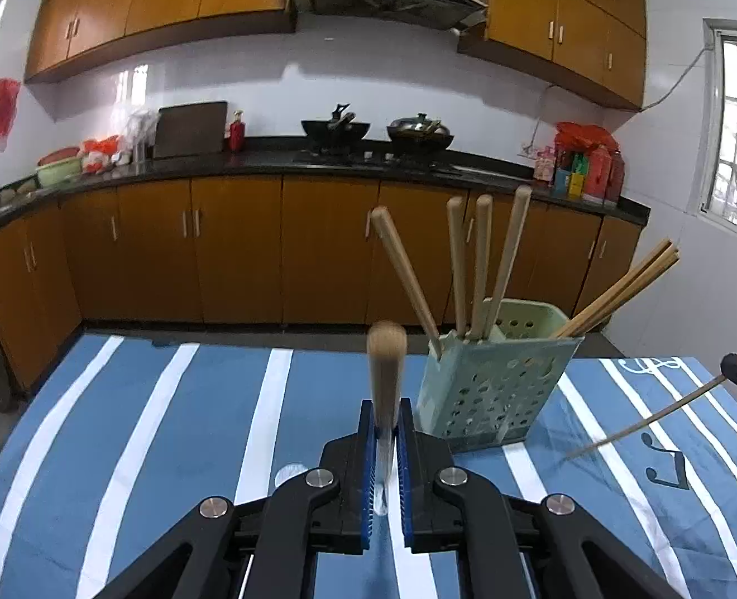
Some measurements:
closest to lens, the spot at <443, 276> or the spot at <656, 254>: The spot at <656, 254>
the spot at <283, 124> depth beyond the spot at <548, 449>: 1.32 meters
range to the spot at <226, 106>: 1.52 meters
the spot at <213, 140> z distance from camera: 1.56 meters
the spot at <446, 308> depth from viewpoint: 1.62 meters
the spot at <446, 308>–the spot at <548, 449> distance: 1.32 meters
